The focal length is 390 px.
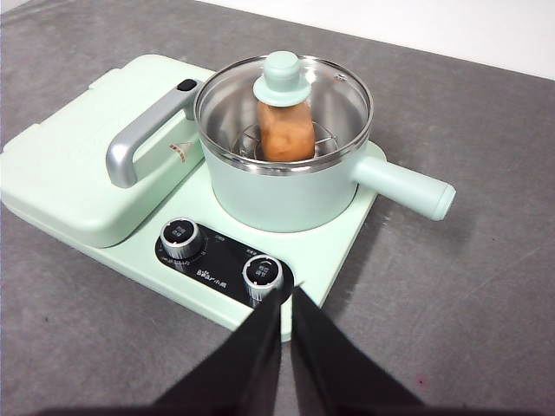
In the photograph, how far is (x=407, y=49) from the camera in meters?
0.675

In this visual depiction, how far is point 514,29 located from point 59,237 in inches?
26.70

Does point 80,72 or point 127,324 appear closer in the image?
point 127,324

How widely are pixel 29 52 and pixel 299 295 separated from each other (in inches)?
31.19

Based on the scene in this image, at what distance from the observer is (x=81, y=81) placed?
630mm

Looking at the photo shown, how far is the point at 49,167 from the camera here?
381 millimetres

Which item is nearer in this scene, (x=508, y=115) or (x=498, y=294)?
(x=498, y=294)

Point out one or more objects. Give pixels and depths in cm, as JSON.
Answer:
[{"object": "griddle cover", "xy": [60, 173], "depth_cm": 37.5}, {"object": "lid", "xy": [348, 95], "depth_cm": 36.4}, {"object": "potato", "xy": [286, 134], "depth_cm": 34.0}, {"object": "small steamer", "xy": [290, 190], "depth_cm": 31.9}, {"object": "curved steel handle", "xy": [143, 134], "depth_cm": 35.3}]

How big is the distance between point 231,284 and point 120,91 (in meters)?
0.280

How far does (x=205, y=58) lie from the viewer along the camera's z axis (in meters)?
0.670

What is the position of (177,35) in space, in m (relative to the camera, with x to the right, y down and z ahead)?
(-0.197, -0.316, 0.723)

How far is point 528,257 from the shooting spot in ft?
1.339

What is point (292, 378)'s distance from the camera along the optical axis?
1.103ft

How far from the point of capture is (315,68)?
36.9 cm

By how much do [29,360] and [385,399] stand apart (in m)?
0.387

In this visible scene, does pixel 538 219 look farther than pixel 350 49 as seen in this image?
No

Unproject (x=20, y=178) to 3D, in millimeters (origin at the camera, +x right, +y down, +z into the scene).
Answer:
(-251, -27, 374)

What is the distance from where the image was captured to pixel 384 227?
0.437 metres
